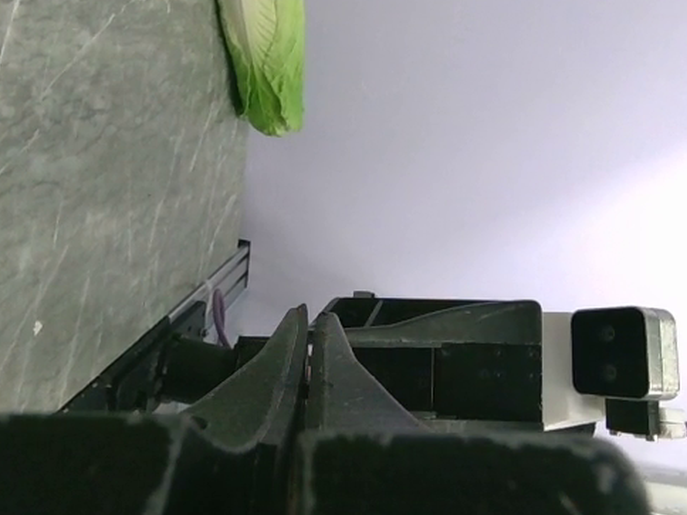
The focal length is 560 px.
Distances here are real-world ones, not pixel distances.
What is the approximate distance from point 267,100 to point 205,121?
3.11 inches

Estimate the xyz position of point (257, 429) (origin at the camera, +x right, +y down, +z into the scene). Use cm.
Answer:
(-1.1, 2.2, 7.2)

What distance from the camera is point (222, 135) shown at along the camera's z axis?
0.620 m

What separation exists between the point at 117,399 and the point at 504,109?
0.548 meters

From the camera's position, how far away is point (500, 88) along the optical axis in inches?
27.12

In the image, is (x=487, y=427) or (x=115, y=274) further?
(x=115, y=274)

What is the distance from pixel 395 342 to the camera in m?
0.258

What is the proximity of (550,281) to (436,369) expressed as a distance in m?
0.536

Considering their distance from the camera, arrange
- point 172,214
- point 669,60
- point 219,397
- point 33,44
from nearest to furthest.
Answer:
point 219,397, point 33,44, point 172,214, point 669,60

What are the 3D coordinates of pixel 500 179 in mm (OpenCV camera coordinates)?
(204, -101, 723)

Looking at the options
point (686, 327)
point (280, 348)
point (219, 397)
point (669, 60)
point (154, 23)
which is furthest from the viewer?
point (686, 327)

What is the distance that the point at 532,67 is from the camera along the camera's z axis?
67.6 cm

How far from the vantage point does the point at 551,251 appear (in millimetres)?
741

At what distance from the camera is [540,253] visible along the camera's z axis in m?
0.745

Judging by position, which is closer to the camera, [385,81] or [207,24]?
[207,24]

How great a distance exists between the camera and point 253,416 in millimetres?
78

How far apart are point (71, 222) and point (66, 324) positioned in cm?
7.1

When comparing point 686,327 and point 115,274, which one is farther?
point 686,327

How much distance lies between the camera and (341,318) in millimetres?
277

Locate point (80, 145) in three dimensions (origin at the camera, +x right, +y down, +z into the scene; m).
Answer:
(-0.168, -0.072, 0.351)

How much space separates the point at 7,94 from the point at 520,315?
278 millimetres

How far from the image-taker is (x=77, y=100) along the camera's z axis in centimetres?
34.0

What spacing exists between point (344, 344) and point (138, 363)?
1.358ft
